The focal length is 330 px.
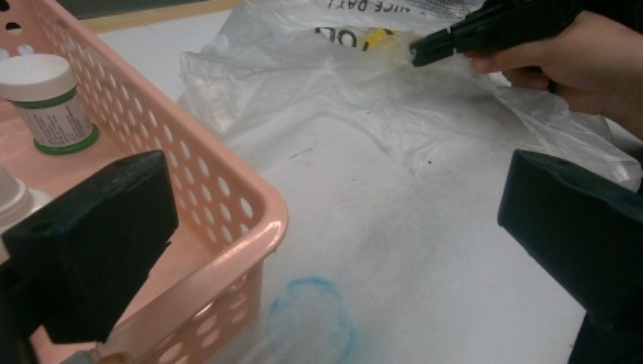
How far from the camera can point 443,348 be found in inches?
6.67

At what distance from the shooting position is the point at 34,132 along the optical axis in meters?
0.22

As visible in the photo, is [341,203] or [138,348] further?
[341,203]

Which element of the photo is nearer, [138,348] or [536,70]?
[138,348]

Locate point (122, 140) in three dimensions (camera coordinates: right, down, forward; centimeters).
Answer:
(-13.6, -2.9, 22.3)

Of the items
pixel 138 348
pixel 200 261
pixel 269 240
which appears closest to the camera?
pixel 138 348

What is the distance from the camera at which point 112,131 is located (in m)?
0.23

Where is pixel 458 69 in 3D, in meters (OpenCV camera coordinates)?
(0.160, -0.133, 0.384)

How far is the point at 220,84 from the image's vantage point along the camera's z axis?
0.31 metres

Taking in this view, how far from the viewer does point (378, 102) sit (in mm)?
326

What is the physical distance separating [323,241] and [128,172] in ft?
0.49

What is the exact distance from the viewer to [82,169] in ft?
0.72

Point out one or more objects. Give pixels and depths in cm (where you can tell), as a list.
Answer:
- green band [49,103]
- faint blue stain [316,319]: 17.3 cm
- bag [341,97]: 32.2 cm
- pink basket [228,188]: 13.5 cm

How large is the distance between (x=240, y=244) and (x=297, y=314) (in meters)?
0.09

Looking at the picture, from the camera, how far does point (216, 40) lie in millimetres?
368

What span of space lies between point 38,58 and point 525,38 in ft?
1.19

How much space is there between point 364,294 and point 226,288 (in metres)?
0.11

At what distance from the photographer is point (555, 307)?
0.635 feet
